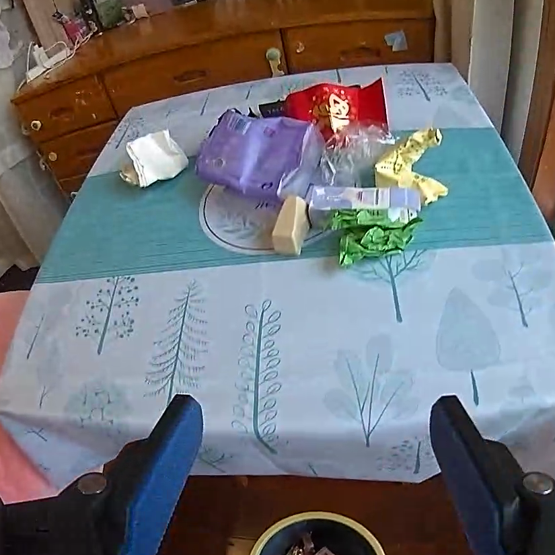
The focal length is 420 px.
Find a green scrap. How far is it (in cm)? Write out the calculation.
Position in the image: (371, 234)
Edges: (340, 239), (419, 221)
Span in pixels = sqrt((419 - 340)^2 + (239 - 221)^2) = 81 px
Real span: about 8.3 cm
Distance = focal length * real span / span in pixels = 420 * 8.3 / 81 = 43.0 cm
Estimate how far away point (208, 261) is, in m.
0.468
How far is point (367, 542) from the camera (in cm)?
62.3
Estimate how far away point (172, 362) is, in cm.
39.3
